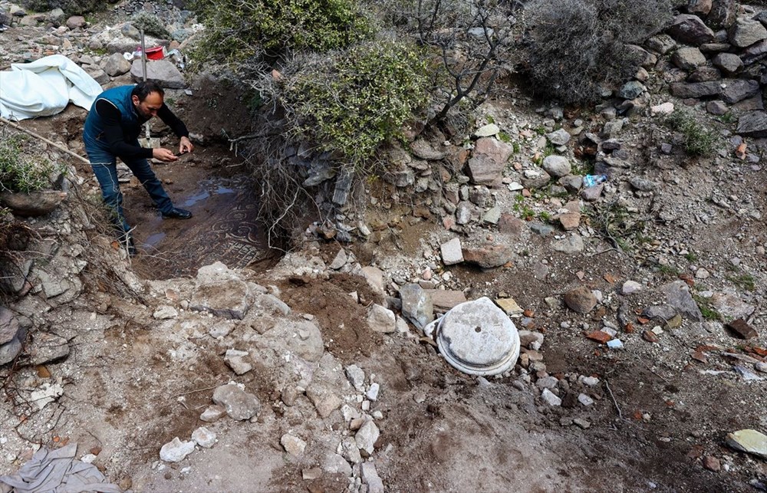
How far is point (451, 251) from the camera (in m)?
4.320
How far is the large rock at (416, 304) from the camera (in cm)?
380.5
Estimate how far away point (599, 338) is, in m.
3.666
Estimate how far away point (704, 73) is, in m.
5.055
